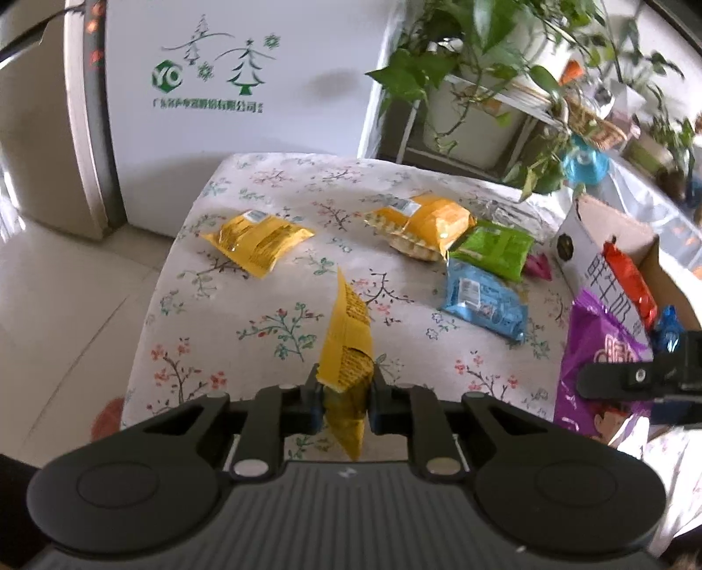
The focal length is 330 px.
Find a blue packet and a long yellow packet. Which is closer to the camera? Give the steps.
Blue packet: at (476, 295), depth ≈ 23.5 cm
Long yellow packet: at (345, 371), depth ≈ 11.1 cm
Compare the depths: 11.1 < 23.5
Answer: long yellow packet
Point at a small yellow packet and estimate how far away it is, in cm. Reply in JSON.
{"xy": [254, 238], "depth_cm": 23.7}
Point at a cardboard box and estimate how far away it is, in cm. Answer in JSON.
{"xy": [591, 222], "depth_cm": 31.6}
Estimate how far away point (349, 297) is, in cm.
14.0
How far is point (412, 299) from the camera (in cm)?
24.5
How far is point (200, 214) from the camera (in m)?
0.281
